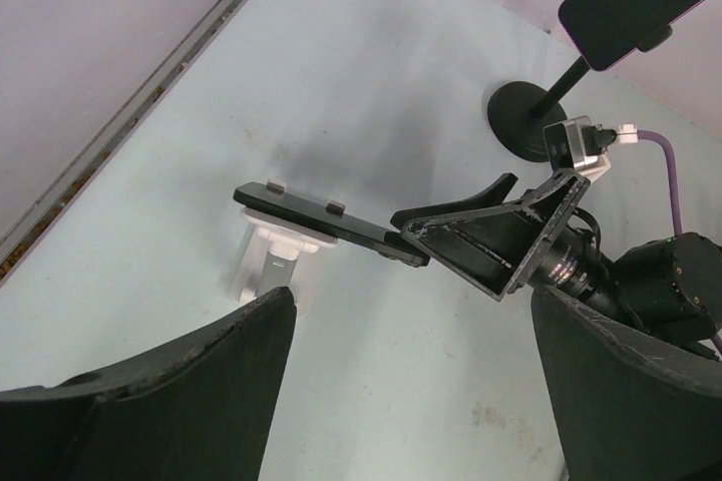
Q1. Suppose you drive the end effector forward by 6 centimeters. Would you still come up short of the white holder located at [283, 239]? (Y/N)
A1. Y.

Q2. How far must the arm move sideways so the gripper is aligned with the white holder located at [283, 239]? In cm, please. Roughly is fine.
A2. left: 9

